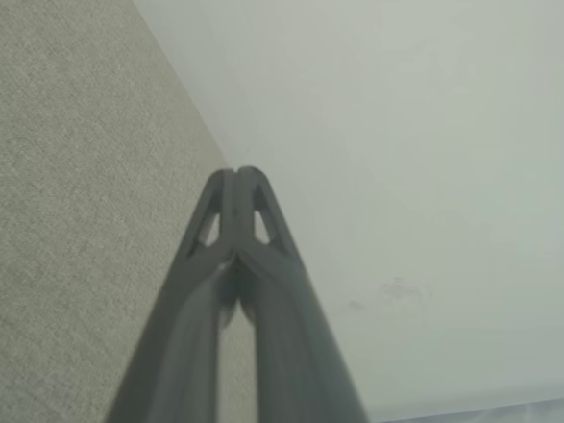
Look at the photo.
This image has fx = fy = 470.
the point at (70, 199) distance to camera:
21.9 centimeters
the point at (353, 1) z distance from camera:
56.9 centimeters
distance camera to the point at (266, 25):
59.4 centimeters
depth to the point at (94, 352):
21.4 centimeters
